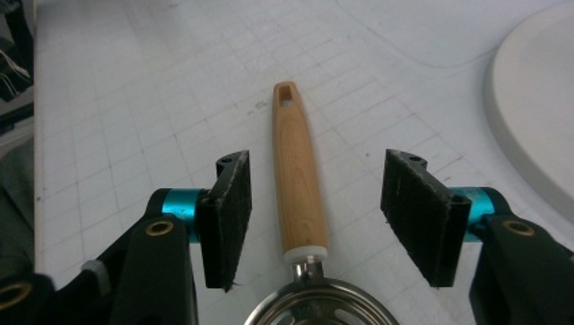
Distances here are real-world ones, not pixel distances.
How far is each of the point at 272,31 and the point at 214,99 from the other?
8.6cm

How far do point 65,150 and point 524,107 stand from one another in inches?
11.88

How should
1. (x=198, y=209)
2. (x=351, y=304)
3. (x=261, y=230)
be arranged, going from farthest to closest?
(x=261, y=230)
(x=351, y=304)
(x=198, y=209)

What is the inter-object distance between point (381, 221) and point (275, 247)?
5.6 centimetres

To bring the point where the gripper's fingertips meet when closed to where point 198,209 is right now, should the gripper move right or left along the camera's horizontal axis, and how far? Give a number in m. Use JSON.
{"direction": "left", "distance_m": 0.031}

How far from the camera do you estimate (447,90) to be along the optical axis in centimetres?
19.1

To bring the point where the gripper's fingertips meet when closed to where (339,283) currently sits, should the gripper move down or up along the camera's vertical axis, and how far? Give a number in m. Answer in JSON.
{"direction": "down", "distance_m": 0.044}

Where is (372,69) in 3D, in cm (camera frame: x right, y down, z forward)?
(6.2, -6.7, 21.2)

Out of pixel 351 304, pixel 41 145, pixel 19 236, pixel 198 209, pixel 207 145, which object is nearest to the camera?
pixel 198 209

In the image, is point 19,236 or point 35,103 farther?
point 19,236

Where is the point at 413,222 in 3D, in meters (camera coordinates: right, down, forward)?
(0.036, 0.017, 0.084)

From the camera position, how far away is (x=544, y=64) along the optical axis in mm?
175

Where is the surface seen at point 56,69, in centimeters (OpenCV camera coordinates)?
(-22.1, -8.9, 27.9)

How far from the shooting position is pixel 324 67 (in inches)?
8.71

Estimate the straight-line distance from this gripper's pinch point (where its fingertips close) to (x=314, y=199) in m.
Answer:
0.035

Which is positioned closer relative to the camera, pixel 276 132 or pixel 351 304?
pixel 351 304

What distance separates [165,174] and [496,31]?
0.254 metres

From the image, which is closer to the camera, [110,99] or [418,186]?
[418,186]

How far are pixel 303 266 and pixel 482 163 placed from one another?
0.370 ft

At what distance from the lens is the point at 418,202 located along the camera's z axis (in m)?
0.080

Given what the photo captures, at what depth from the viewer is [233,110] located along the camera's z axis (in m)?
0.211

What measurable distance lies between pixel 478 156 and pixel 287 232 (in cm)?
11.5

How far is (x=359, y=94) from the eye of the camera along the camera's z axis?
0.201m

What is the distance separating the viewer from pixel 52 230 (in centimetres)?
18.1

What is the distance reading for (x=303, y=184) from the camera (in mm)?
148

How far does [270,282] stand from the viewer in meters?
0.143

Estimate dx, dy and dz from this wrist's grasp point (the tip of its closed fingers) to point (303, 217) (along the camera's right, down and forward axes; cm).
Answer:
(-0.1, 1.7, 2.5)
